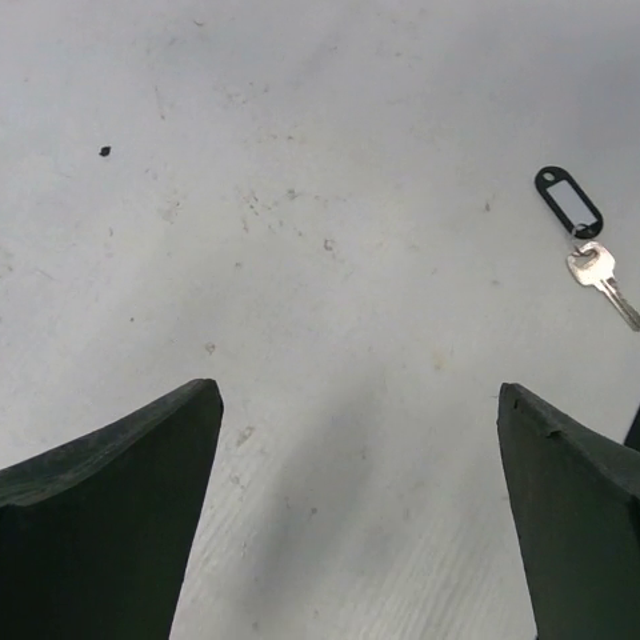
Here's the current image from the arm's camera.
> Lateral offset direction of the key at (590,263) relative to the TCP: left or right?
right
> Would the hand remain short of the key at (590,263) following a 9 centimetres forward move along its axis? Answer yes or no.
Yes.
